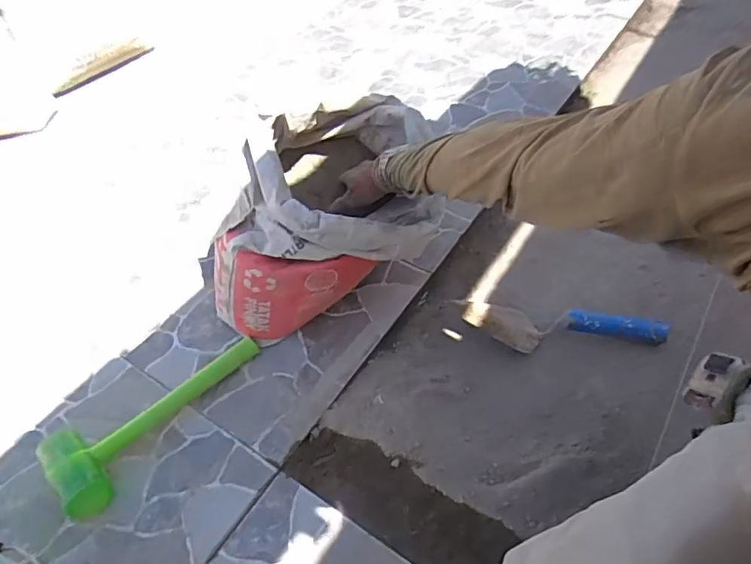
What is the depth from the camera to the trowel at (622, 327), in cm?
82.1
